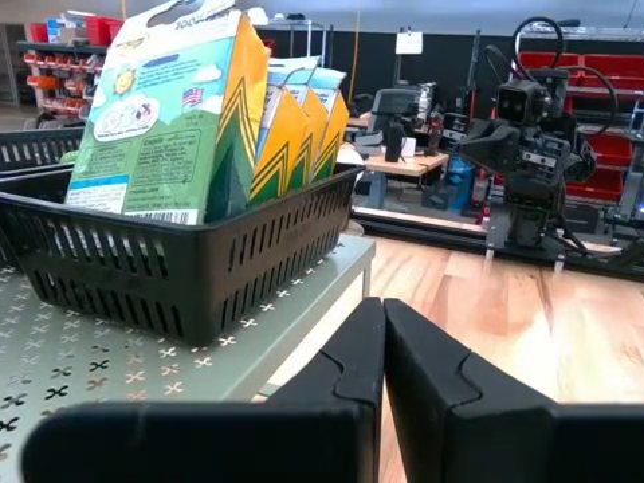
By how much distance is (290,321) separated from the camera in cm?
19.4

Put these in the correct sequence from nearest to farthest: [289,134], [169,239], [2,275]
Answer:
[169,239] < [289,134] < [2,275]

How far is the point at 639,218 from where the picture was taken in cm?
339.2

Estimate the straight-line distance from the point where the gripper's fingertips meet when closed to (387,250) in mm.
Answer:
633

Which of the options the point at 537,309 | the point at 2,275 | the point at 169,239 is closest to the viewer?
the point at 169,239

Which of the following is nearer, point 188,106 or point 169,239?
point 169,239

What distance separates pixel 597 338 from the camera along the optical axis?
1.574 feet

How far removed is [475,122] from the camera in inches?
22.75

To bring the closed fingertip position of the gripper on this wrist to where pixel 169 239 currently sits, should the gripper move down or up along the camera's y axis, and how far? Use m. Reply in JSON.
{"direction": "up", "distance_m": 0.021}

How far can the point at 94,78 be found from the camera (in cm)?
275.8

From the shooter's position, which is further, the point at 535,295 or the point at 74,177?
the point at 535,295

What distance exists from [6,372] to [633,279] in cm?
77.7

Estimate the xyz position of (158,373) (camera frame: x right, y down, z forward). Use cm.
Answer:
(-5.6, 4.6, 15.2)

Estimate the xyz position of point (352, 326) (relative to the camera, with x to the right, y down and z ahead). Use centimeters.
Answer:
(0.6, 1.7, 8.7)

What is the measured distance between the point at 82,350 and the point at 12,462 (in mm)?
49

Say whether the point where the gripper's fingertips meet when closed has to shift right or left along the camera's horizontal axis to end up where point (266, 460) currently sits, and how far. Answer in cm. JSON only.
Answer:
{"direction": "left", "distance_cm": 2.0}

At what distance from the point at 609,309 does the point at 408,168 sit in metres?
1.458

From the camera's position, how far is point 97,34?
2.727 m

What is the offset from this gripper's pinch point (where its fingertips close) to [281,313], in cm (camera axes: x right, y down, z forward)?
(-3.4, 1.3, 9.1)

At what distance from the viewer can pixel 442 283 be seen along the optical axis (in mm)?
609

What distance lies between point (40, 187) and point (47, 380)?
0.086 m

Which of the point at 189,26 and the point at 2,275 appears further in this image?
the point at 2,275

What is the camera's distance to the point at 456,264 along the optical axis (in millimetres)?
680

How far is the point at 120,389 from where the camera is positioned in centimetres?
14.3

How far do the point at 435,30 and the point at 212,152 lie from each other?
4496 mm

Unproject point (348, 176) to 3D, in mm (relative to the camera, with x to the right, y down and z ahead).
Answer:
(15, -35, 238)

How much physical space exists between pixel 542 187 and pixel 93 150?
0.646 metres
